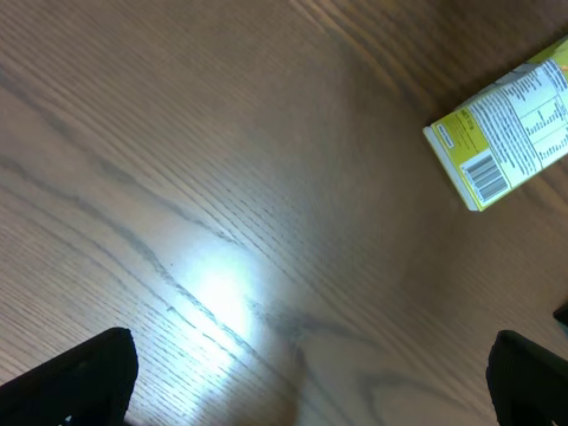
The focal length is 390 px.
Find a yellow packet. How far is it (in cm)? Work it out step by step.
Pixel: (562, 98)
Opposite edges: (507, 75), (560, 157)
Size in pixels = sqrt((560 - 507)^2 + (157 - 75)^2) = 98 px
True size ≈ 7.6 cm
Distance = focal length * true size / size in pixels = 390 * 7.6 / 98 = 30.2 cm
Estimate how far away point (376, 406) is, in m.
0.352
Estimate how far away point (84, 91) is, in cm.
31.4
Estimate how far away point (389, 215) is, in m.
0.330
